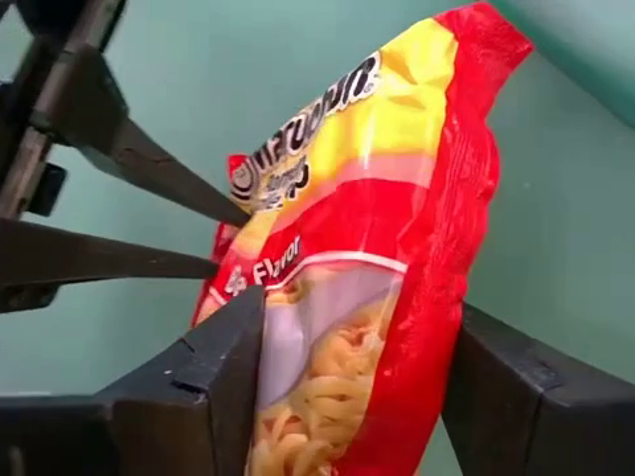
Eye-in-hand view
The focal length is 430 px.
Find the real distance, not the image one, between point <196, 168> and point <118, 155>.
Approximately 7.5 cm.

What's the z-distance of point <113, 107> from the camera?
Depth: 15.1 cm.

Which is the more faraway one, point <49, 442> or point <144, 213>?
Point <144, 213> lies farther out.

Judging by depth only, is point <118, 155> nearer to the viewer than point <196, 168>?
yes

What is the Euclidean distance between point <409, 360> and point <113, 107>?
My estimate is 13.5 cm.

depth of point <409, 360>
7.4 cm from the camera.

